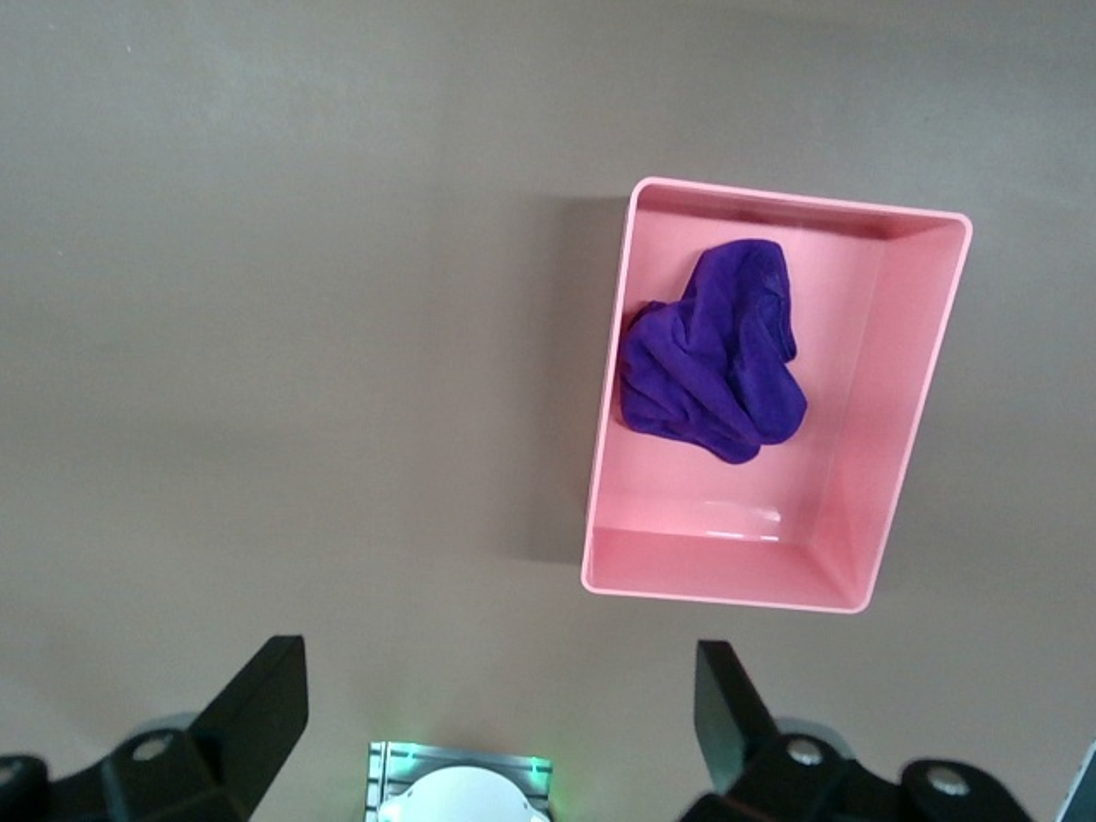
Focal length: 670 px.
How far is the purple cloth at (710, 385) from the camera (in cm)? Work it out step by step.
Physical span ≈ 17.4 cm
Opposite edges: (693, 267), (721, 460)
Span in the image = √((721 − 693)² + (460 − 267)²) = 195 px
Depth = focal length × physical span / span in the image = 670 × 17.4 / 195 = 59.8 cm
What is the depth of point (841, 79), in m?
0.520
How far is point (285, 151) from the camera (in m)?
0.530
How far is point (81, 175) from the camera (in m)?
0.533
